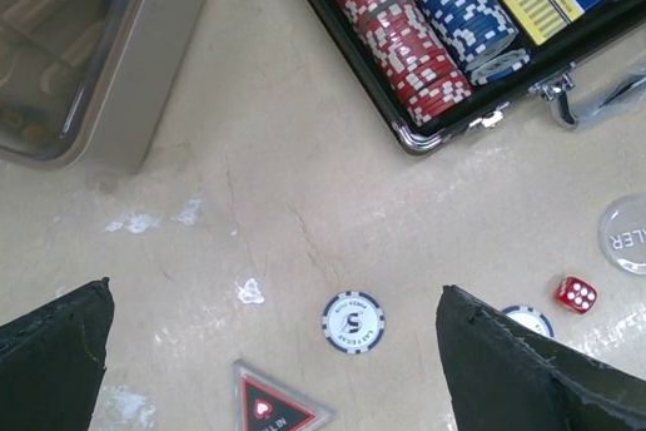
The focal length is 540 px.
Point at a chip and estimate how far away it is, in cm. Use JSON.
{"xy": [352, 317], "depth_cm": 34.9}
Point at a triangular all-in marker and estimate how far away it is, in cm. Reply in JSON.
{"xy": [278, 415], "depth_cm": 34.0}
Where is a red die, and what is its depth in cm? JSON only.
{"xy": [574, 295], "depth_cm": 32.9}
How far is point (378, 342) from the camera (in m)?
0.348
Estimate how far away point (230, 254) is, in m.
0.362
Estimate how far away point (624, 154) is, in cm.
34.8
